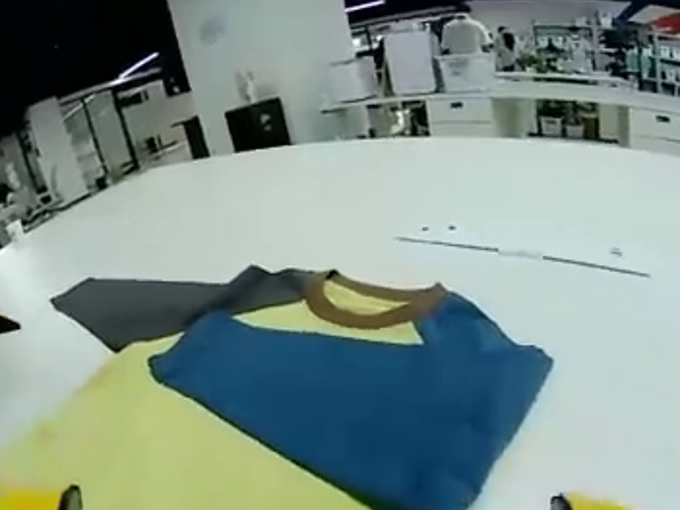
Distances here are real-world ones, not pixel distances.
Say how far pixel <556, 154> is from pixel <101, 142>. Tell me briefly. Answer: I'd say 604.5 centimetres.
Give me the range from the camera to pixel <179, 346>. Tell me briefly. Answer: I'd estimate 34.6 centimetres.
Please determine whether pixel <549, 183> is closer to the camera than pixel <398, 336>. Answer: no
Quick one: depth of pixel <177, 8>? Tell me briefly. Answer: 273.4 centimetres or so.
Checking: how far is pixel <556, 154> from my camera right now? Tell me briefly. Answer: Maybe 74.9 centimetres.
